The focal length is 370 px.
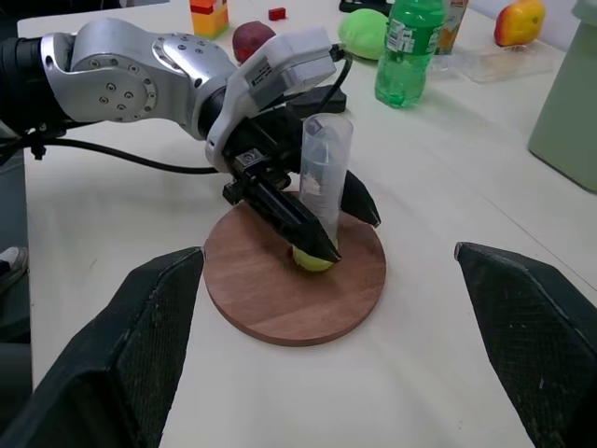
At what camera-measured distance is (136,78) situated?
24.9 centimetres

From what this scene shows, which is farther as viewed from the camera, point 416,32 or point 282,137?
point 416,32

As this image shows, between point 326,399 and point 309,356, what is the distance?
0.03 m

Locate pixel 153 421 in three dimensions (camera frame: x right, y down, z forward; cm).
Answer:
(-2.6, 3.7, 6.8)

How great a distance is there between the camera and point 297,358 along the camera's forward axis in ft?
0.80

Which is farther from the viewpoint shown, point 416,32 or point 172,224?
point 416,32

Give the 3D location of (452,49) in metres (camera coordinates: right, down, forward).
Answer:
(0.254, -0.281, 0.586)

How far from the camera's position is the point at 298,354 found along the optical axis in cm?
24.4

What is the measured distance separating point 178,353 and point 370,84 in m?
0.50

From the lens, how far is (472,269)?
0.10 m

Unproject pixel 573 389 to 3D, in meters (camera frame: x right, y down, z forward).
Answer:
(0.046, 0.027, 0.060)

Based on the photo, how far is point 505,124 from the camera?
1.488ft

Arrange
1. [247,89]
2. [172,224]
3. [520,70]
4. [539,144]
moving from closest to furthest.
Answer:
[247,89], [172,224], [539,144], [520,70]

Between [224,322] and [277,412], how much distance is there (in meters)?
0.07

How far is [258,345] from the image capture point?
0.25 metres

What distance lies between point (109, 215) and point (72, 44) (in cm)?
13.5

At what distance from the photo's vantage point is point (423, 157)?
15.68 inches

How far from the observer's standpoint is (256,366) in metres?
0.24

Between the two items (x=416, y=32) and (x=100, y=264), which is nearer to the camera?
(x=100, y=264)

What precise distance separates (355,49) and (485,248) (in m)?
0.52

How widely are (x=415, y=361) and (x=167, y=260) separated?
211 millimetres

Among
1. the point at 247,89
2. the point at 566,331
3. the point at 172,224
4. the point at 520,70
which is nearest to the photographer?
the point at 566,331

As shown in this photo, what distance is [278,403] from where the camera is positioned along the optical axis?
22.4 centimetres
